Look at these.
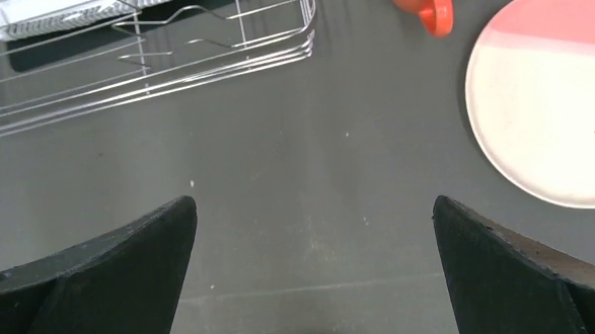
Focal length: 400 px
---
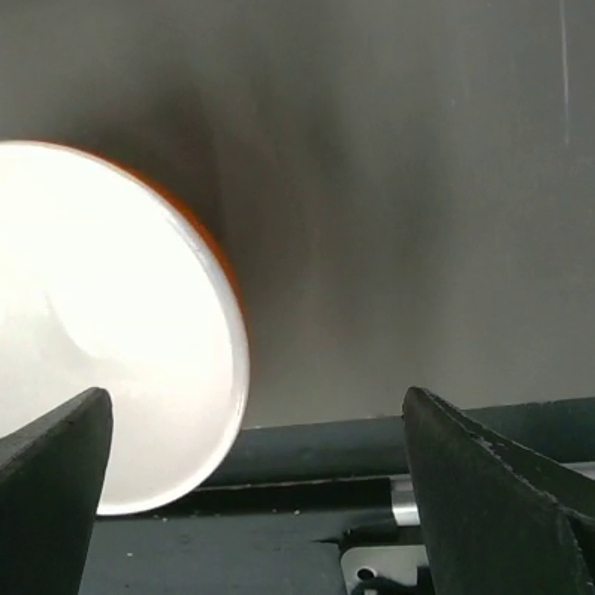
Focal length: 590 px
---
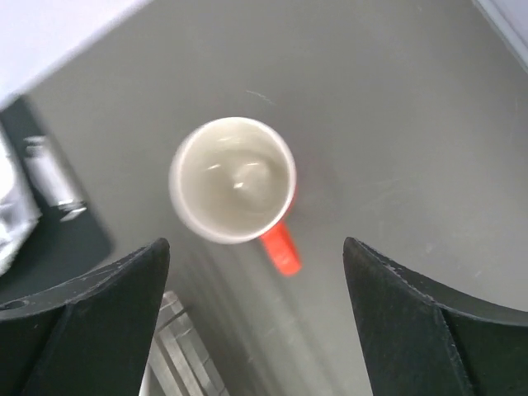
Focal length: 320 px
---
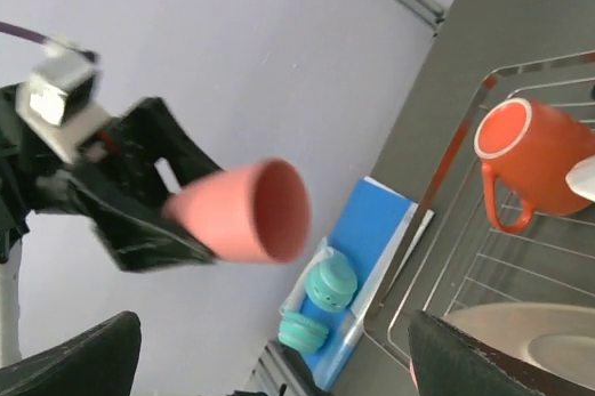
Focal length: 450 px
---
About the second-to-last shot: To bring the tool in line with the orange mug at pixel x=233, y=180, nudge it left.
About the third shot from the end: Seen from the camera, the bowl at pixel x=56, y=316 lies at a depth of 20.8 cm.
